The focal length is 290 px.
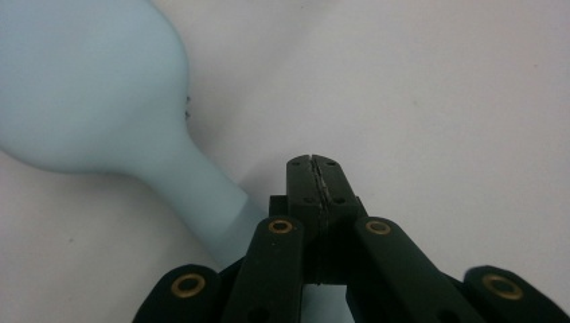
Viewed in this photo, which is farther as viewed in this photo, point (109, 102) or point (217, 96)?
point (217, 96)

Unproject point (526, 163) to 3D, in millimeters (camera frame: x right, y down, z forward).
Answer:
(117, 1, 140)

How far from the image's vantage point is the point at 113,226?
12.1cm

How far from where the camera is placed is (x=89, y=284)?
115 millimetres

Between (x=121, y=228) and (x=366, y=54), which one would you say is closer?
(x=121, y=228)

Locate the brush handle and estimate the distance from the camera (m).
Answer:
[215,202], 0.096 m

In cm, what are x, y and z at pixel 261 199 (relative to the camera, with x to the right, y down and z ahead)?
(-1.0, 1.7, 12.7)

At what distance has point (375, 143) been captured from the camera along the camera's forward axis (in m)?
0.14

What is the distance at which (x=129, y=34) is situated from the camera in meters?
0.10

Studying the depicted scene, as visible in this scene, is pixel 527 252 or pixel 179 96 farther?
pixel 527 252

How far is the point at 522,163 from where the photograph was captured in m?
0.14

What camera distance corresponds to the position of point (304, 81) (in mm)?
144

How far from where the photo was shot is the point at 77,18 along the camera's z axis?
100 millimetres

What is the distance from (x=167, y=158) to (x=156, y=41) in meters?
0.04

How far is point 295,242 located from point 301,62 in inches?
4.23

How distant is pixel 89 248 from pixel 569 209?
21.4cm

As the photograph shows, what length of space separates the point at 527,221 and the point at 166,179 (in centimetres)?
15.9

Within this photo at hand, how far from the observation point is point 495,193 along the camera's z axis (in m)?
0.14
